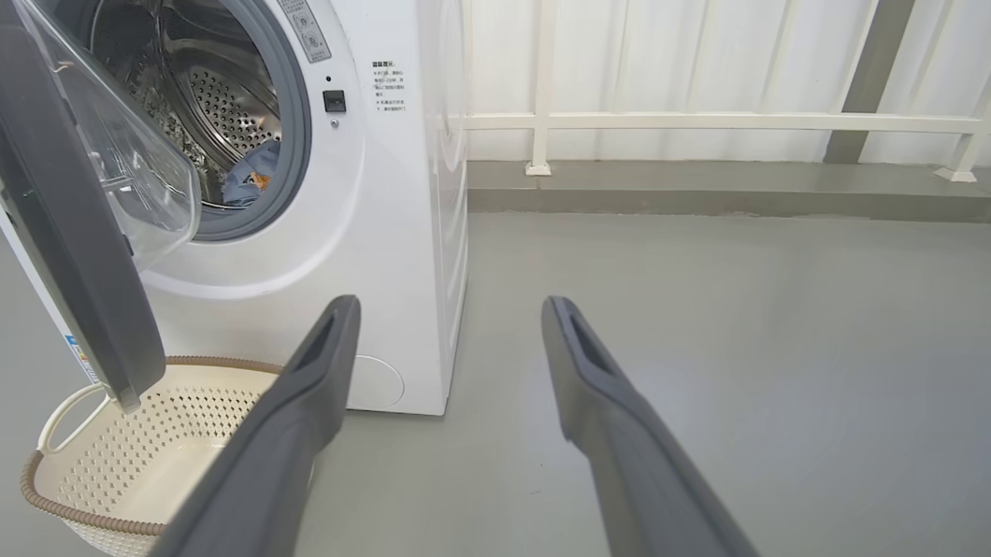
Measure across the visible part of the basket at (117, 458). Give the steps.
True size: about 22.0 cm
Edges: (69, 526), (192, 357)
Size in the image = sqrt((192 - 69)^2 + (526 - 357)^2) = 209 px
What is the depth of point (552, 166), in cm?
128.0
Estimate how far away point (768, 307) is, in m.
0.804
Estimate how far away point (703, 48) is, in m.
1.067
